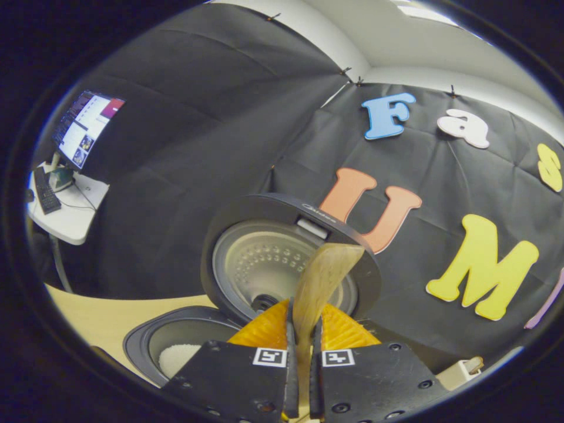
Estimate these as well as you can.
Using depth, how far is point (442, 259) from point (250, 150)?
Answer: 857mm.
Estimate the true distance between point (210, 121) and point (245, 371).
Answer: 1003mm.
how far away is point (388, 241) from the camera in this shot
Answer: 522mm.
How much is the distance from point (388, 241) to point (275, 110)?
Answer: 812mm.
